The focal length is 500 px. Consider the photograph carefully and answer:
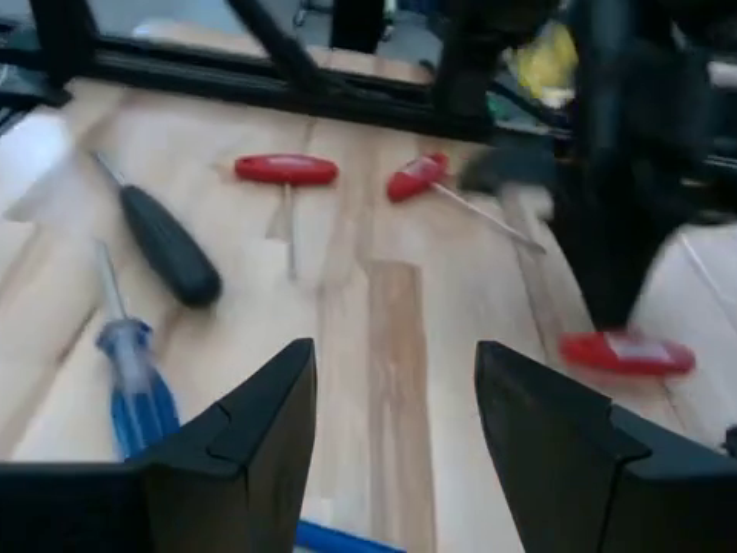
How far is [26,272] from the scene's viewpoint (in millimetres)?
266

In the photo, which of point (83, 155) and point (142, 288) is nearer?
point (142, 288)

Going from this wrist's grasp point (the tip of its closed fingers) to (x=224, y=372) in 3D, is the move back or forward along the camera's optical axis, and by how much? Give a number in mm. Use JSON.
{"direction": "forward", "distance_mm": 133}

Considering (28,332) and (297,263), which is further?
(297,263)

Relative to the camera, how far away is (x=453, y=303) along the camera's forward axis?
1.007 ft

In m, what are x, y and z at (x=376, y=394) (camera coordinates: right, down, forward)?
(0.004, 0.059, 0.249)

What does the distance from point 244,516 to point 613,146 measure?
25.8 cm

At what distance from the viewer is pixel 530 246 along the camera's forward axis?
1.191 ft

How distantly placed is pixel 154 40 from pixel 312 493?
1.502 ft

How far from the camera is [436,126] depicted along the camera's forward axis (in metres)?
0.459

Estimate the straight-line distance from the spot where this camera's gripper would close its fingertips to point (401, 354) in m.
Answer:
0.163

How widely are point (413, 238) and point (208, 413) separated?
0.937ft

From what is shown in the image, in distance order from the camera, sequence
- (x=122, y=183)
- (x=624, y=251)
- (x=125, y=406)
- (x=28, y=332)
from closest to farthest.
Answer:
(x=125, y=406), (x=28, y=332), (x=624, y=251), (x=122, y=183)

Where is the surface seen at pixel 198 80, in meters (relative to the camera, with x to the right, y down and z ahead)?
(-0.153, -0.177, 0.441)

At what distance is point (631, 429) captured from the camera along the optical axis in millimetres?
67

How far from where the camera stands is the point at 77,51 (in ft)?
1.380

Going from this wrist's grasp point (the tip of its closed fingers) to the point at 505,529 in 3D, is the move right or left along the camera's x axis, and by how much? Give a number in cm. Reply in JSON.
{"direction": "right", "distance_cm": 5.2}

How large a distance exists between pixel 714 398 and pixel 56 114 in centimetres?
50.2

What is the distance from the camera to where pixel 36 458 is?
0.197m

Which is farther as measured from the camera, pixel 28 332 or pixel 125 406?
pixel 28 332

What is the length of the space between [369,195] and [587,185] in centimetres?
16.2

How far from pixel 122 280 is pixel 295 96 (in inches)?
9.85

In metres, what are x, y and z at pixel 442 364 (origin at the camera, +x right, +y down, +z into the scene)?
(0.040, 0.048, 0.270)

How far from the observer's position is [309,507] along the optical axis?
203 mm

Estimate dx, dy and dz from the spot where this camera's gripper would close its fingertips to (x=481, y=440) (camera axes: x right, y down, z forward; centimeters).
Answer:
(4.8, 6.0, 13.1)

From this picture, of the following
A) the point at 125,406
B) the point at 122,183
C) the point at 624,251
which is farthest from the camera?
the point at 122,183

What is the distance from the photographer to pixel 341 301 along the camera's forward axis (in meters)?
0.292
